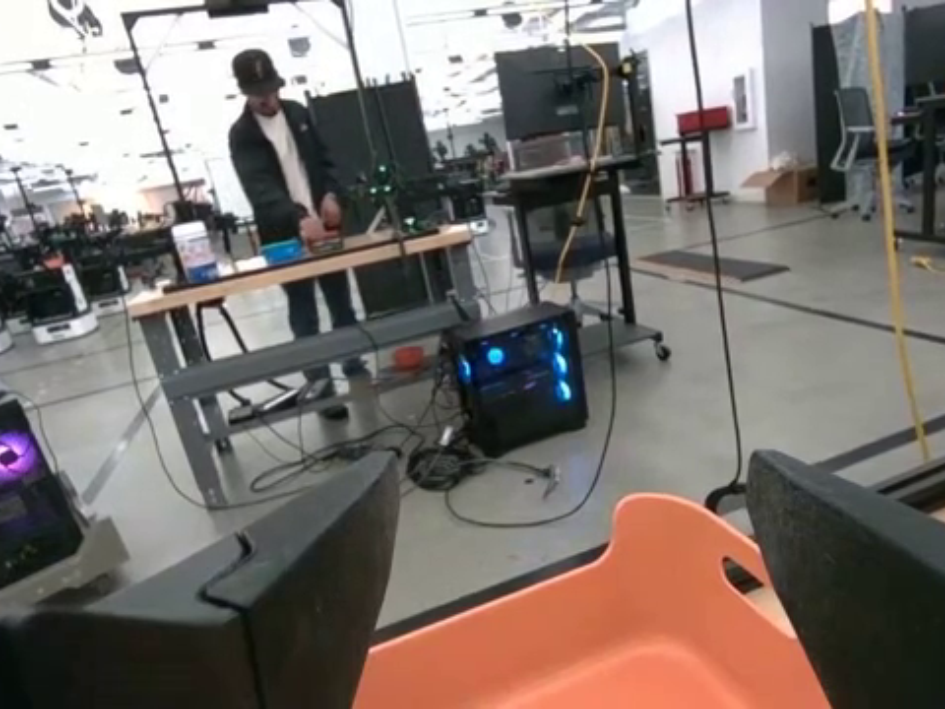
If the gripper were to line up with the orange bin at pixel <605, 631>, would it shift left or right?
Going by the photo, right.
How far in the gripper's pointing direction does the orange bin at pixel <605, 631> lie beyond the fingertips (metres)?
Something like 0.159 metres.
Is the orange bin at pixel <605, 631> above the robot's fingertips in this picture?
No.
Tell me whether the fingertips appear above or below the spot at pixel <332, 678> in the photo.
The fingertips appear above the spot at pixel <332, 678> in the photo.
